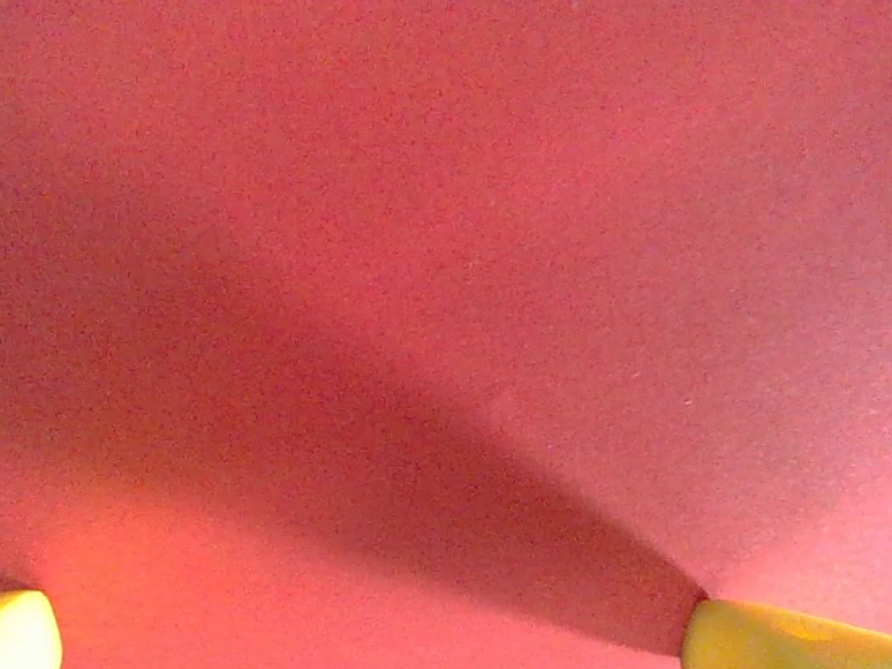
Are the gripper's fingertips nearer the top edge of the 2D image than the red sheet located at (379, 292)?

no

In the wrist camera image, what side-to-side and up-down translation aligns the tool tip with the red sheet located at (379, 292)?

right: 0.0 cm, up: 5.1 cm

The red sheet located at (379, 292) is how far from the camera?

7.1 cm

